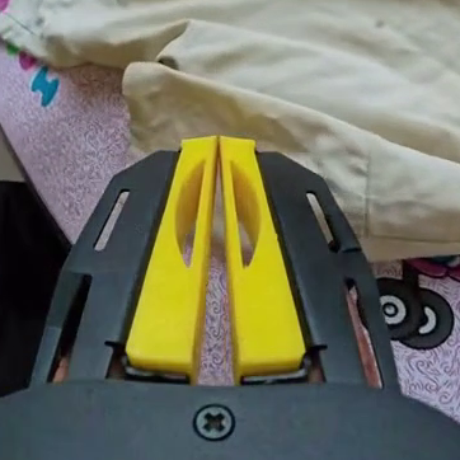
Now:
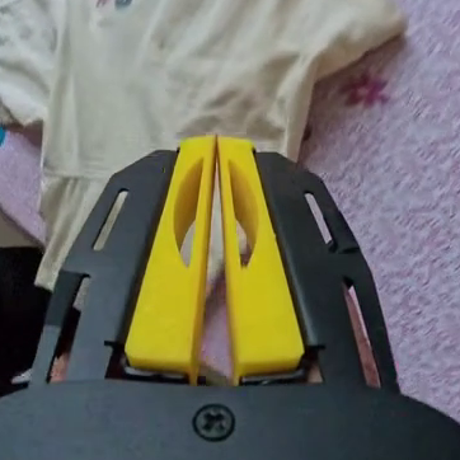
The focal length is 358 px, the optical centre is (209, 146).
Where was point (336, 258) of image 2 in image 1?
on the gripper
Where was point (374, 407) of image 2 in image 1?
on the gripper
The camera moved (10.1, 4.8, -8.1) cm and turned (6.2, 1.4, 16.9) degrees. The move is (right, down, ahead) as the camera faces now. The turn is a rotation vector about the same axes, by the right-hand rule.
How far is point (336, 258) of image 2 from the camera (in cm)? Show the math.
Match in image 1: it moves with the camera, so can't triangulate
Depth ≈ 7.6 cm
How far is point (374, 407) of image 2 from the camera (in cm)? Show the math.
Match in image 1: it moves with the camera, so can't triangulate
Depth ≈ 4.4 cm
